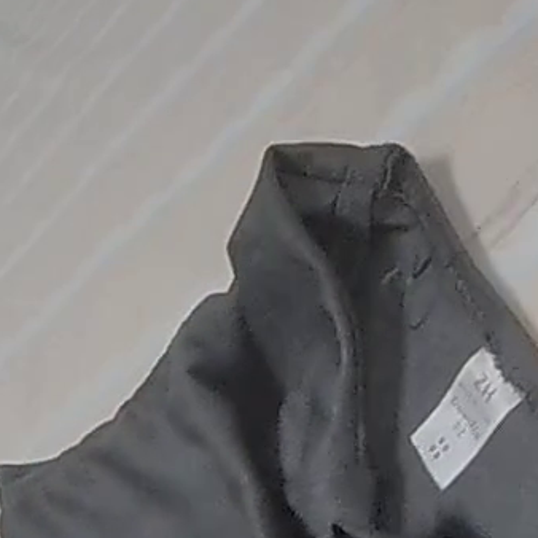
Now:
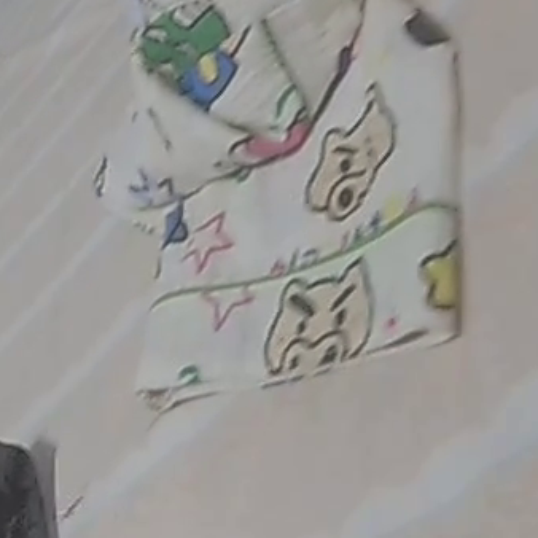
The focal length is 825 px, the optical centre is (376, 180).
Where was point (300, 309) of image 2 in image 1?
out of view
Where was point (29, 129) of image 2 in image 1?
out of view
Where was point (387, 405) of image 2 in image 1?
out of view
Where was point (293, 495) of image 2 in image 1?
out of view
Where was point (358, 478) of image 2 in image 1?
out of view
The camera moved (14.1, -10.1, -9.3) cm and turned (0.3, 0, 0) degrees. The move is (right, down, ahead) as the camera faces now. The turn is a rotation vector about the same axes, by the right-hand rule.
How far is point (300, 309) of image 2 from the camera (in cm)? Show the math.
Match in image 1: out of view, so can't triangulate
Estimated depth ≈ 26.8 cm
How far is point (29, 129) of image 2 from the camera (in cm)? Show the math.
Match in image 1: out of view, so can't triangulate
Estimated depth ≈ 62.2 cm
